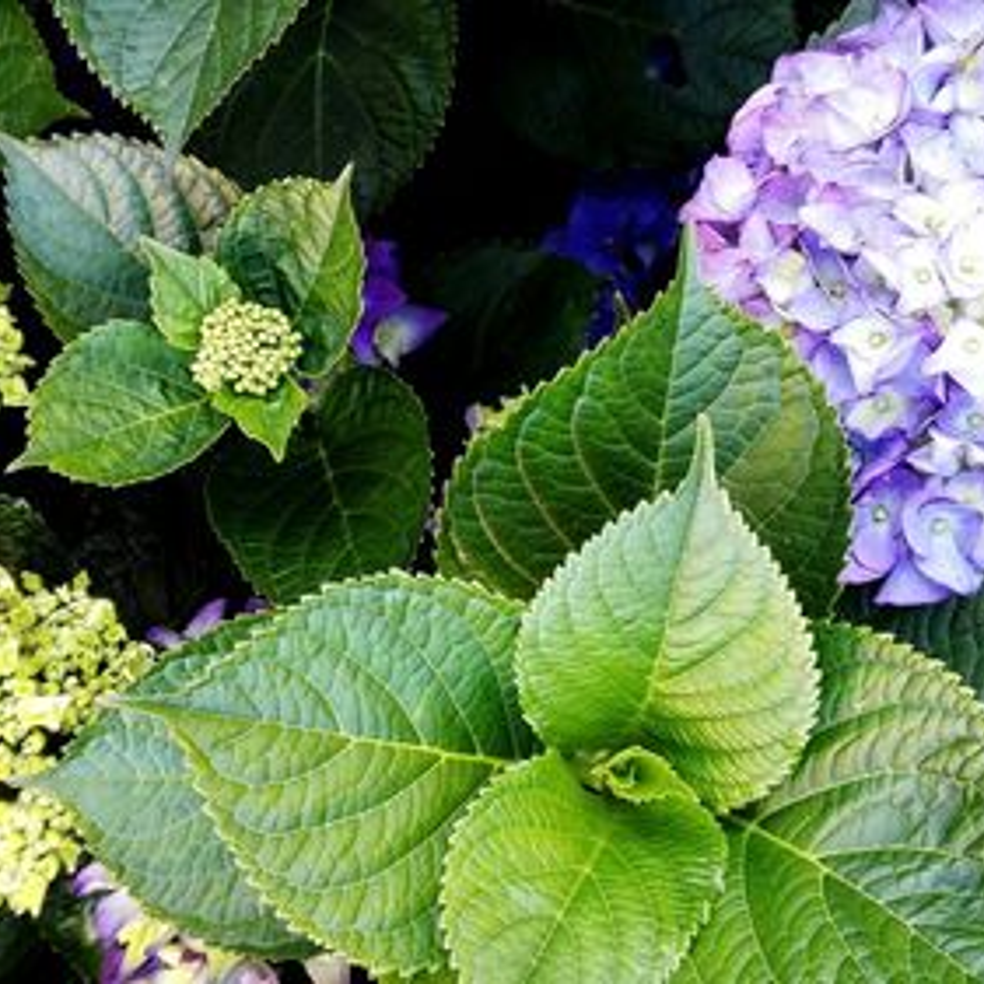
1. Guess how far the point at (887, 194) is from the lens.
About 69.6 cm.
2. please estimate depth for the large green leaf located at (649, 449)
About 67.4 cm.
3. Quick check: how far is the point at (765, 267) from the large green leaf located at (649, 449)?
About 6.2 cm.
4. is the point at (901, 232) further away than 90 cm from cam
Nope.
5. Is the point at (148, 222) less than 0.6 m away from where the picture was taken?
Nope.
